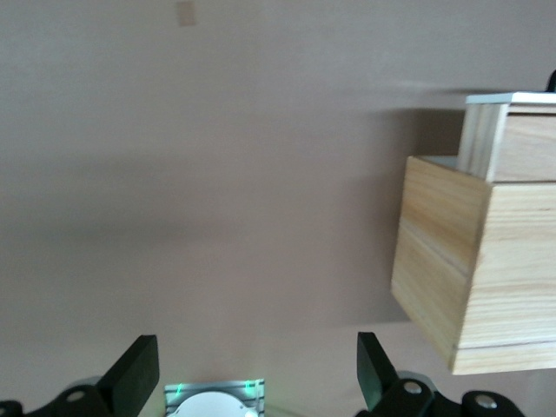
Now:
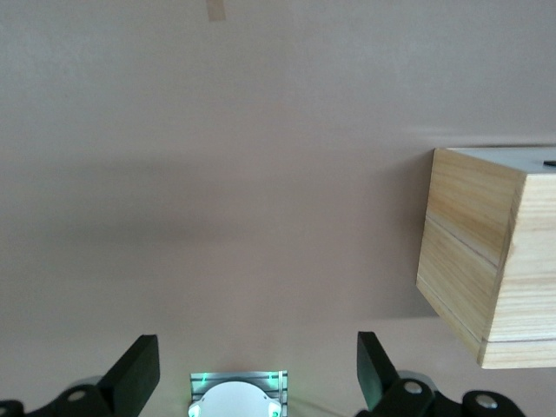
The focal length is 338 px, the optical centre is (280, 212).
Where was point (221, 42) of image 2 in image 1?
[192, 47]
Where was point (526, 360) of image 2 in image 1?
[494, 365]
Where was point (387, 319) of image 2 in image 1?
[363, 324]
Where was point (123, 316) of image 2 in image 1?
[93, 329]
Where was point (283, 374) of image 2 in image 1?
[260, 383]
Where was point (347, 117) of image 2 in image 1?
[320, 125]
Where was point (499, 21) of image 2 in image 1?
[467, 33]
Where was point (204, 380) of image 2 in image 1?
[179, 391]
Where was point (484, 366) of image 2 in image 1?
[455, 372]
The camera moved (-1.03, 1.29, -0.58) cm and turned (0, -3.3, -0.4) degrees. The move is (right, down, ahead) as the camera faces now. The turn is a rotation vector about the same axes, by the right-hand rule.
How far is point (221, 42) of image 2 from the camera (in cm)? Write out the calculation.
In image 1: (192, 47)
Lens distortion: small
Corrected for the turn = (192, 47) rotated by (0, 3.3, 0.4) degrees = (214, 49)
Parallax in x = 214 − 221 = -7 px, too small to triangulate
Estimated depth ≈ 47.7 cm
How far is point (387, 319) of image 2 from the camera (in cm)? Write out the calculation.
In image 1: (363, 324)
Lens distortion: small
Corrected for the turn = (363, 324) rotated by (0, 3.3, 0.4) degrees = (383, 326)
Parallax in y = 326 − 319 = 7 px, too small to triangulate
Estimated depth ≈ 65.0 cm
